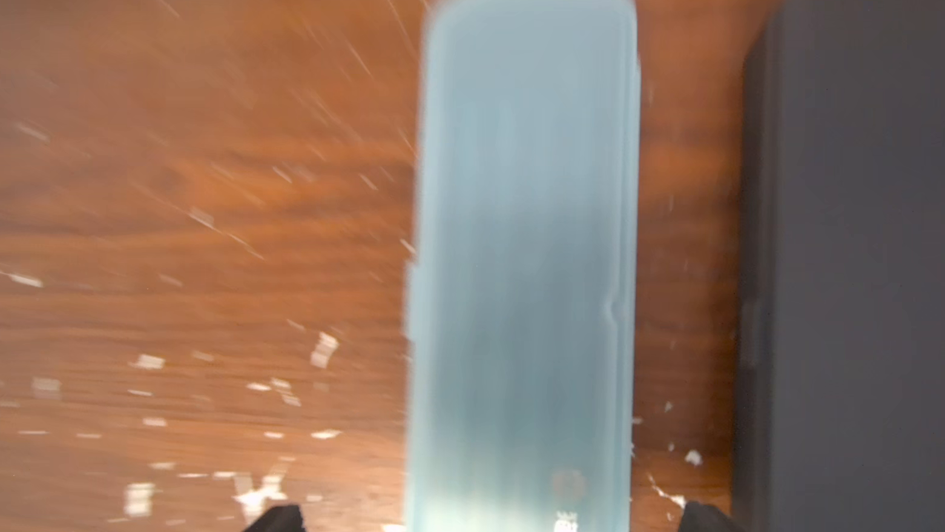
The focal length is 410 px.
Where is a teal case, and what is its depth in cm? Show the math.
Position in the image: (519, 328)
Edges: (407, 306), (632, 311)
Apparent size = √((632 - 407)² + (311 - 306)²) = 225 px
Physical size ≈ 8.6 cm
Distance = focal length × physical size / apparent size = 410 × 8.6 / 225 = 15.7 cm
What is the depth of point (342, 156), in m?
0.180
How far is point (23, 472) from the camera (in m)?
0.198
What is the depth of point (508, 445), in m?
0.142
